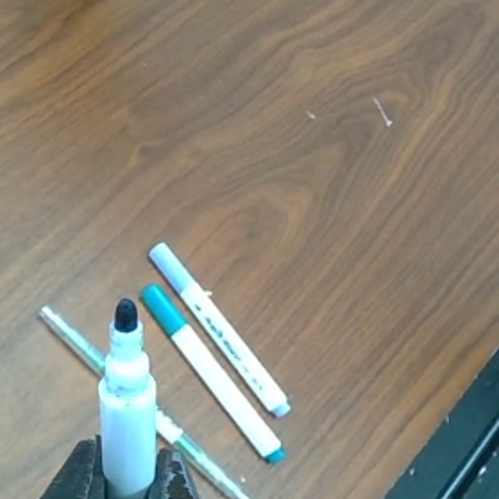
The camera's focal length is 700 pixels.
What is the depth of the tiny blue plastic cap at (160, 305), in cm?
41.2
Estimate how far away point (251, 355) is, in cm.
40.5
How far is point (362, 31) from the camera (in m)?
0.529
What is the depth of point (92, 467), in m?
0.125
